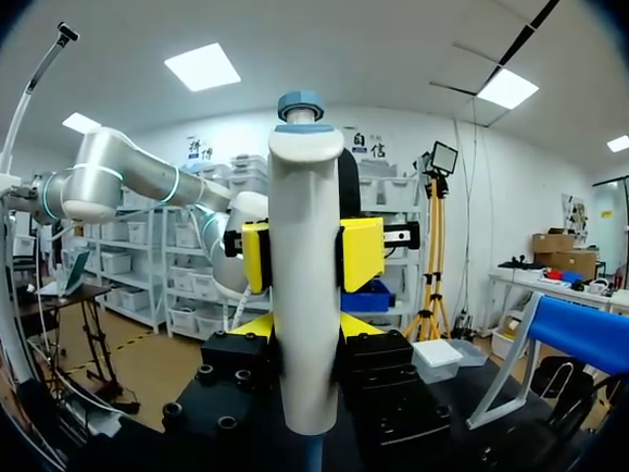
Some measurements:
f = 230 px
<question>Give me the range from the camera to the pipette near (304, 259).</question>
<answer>7 cm.</answer>
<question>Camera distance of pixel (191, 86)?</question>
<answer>173 cm.</answer>
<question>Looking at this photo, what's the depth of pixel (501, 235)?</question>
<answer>217 cm.</answer>
